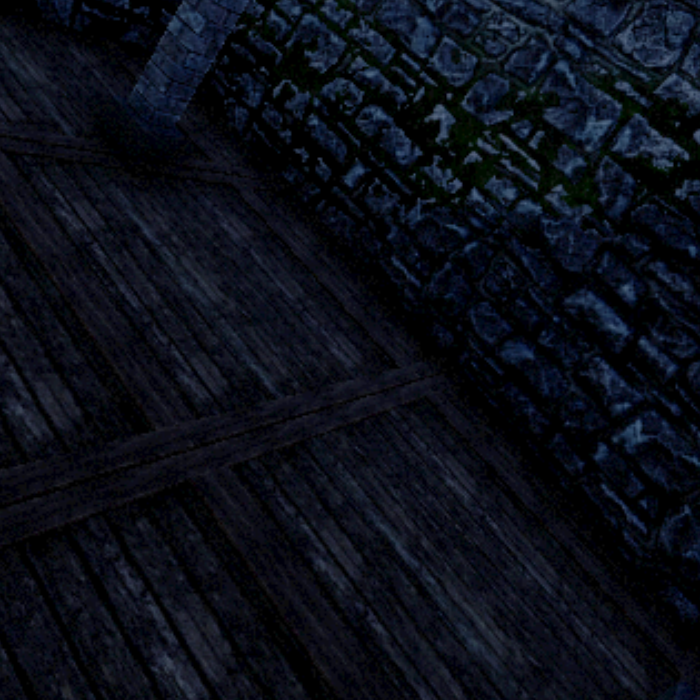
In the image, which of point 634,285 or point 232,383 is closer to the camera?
point 232,383

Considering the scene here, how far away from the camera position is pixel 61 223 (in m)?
4.85

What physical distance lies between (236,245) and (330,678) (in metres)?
3.87

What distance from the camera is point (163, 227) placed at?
572cm

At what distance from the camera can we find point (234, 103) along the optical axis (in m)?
8.74

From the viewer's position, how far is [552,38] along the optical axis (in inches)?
266

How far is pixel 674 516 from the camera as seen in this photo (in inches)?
248

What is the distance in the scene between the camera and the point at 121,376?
405 cm

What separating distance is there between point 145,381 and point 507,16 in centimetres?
530

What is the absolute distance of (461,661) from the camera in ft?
14.0

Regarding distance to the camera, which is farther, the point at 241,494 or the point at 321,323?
the point at 321,323

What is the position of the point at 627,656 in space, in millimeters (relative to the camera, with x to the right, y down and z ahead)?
(1892, 2072, 5420)

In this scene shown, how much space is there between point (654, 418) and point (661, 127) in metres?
2.57

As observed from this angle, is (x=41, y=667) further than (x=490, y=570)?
No

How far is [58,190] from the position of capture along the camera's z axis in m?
5.15

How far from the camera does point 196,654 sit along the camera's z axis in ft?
10.4

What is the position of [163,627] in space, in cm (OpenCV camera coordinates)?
(-81, 116, 316)

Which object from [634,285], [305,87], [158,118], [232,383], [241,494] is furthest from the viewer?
[305,87]

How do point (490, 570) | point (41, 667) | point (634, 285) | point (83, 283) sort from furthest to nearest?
point (634, 285)
point (490, 570)
point (83, 283)
point (41, 667)

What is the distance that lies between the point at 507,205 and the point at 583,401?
201 cm

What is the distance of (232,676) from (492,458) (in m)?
3.56

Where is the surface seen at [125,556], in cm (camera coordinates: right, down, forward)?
(-102, 91, 328)

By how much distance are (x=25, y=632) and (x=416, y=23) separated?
6840mm
